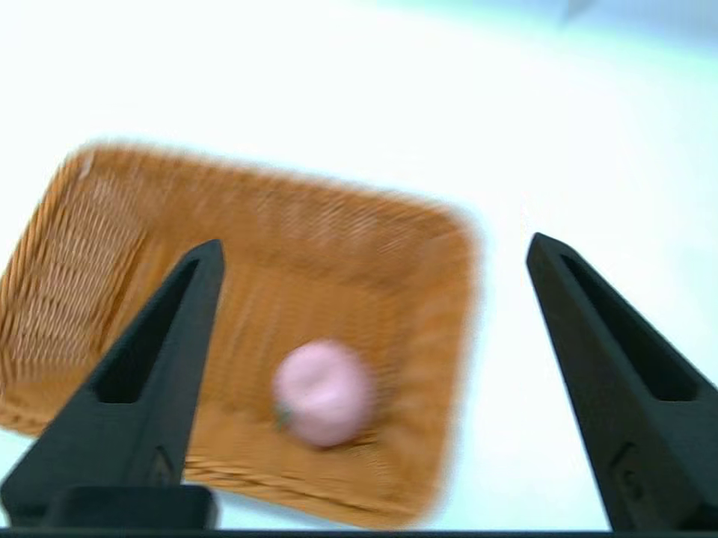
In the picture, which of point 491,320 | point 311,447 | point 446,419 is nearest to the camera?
point 446,419

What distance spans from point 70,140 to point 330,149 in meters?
0.260

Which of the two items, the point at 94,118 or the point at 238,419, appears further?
the point at 94,118

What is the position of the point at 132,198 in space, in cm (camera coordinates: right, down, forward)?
(-17.7, -5.5, 36.6)

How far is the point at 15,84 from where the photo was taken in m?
0.490

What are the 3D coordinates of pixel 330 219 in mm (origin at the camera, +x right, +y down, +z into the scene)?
(-21, -36, 348)

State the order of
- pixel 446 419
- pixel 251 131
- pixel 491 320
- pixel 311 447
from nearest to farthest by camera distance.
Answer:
pixel 446 419 < pixel 311 447 < pixel 491 320 < pixel 251 131

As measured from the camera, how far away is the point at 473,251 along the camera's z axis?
31.2 centimetres

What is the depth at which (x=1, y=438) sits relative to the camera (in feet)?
1.149

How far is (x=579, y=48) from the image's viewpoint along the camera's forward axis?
49.6 centimetres

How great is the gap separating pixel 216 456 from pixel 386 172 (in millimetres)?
278

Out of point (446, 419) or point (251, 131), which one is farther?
point (251, 131)

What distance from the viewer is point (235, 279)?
39.9 cm

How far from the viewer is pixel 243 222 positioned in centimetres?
36.9

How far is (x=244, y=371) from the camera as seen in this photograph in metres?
0.368

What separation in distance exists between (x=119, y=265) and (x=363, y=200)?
208 millimetres

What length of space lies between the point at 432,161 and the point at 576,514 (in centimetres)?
29.8

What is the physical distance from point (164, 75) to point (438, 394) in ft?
1.391

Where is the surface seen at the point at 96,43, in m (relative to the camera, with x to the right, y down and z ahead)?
(-0.288, -0.247, 0.510)

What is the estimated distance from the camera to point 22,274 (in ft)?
0.975

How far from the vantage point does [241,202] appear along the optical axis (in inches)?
13.89

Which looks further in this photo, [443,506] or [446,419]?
[443,506]

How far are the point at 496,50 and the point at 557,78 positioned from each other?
6.7 centimetres
